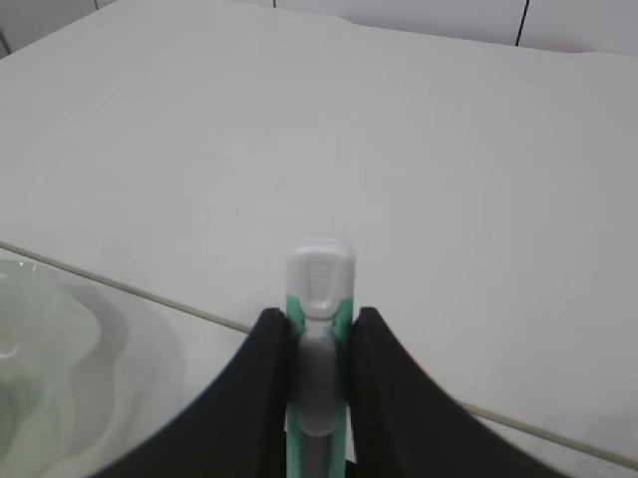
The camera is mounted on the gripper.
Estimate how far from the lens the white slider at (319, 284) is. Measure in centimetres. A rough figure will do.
About 11 centimeters
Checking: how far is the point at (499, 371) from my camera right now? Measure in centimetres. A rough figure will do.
About 33 centimeters
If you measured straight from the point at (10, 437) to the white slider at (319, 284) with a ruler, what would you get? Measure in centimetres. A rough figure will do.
About 30 centimeters
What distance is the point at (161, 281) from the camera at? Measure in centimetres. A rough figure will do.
About 40 centimeters
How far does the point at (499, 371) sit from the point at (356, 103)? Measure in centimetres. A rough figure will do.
About 38 centimeters
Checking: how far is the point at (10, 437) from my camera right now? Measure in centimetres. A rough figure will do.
About 30 centimeters
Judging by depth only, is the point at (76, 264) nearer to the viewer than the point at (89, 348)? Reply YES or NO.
NO
